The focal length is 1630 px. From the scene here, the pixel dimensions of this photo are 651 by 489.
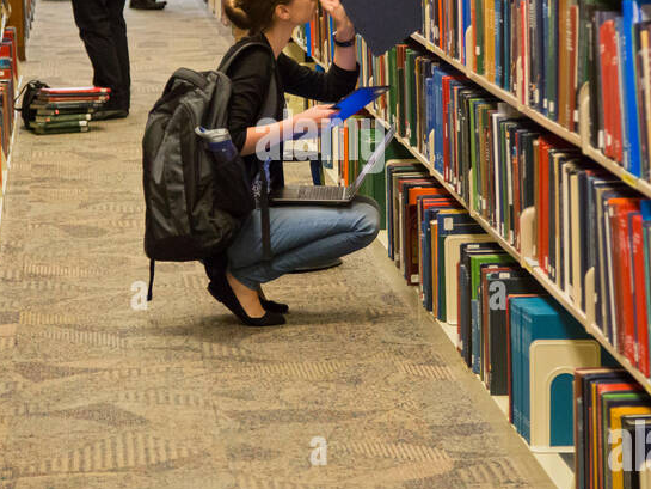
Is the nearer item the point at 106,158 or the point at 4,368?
the point at 4,368

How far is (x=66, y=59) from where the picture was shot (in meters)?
10.9

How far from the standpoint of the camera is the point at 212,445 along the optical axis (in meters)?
4.00

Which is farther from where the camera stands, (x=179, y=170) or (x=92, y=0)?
(x=92, y=0)

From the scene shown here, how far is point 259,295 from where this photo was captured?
16.4ft

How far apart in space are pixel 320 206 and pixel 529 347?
123cm

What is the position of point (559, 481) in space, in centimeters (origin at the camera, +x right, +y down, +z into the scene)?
(53, 53, 369)

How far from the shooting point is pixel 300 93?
4992mm

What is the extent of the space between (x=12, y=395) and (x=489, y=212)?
1.39 meters

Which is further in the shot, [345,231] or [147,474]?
[345,231]

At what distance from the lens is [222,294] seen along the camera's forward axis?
499 centimetres

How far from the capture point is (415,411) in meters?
4.22

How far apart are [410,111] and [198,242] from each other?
120 centimetres

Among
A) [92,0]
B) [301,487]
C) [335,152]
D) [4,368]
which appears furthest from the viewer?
[92,0]

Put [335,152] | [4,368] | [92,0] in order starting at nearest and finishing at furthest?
[4,368] → [335,152] → [92,0]

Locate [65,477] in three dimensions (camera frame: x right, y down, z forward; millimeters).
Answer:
(-607, 542, 3801)

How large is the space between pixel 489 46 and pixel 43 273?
1984 mm

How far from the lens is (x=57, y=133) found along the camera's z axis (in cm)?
833

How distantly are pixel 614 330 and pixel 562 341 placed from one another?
0.50 metres

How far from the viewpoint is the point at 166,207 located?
4.65 m

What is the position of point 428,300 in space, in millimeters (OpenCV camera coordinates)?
(321, 175, 5086)

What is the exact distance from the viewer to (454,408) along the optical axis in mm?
4242

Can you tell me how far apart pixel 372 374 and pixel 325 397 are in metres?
0.23
